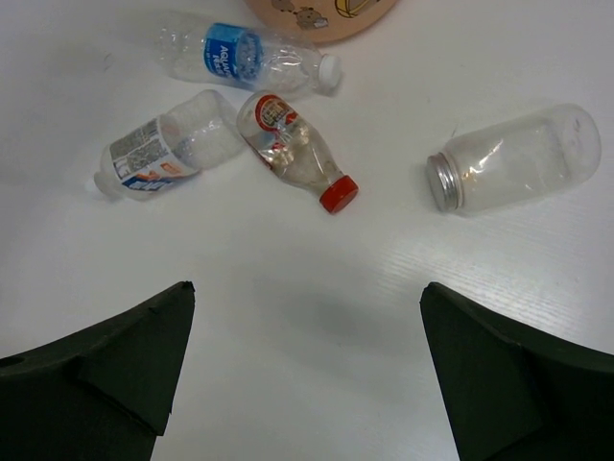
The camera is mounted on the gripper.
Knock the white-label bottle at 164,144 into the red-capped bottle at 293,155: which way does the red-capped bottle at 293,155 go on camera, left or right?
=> Right.
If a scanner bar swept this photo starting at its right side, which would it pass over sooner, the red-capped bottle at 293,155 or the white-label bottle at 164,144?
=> The red-capped bottle.
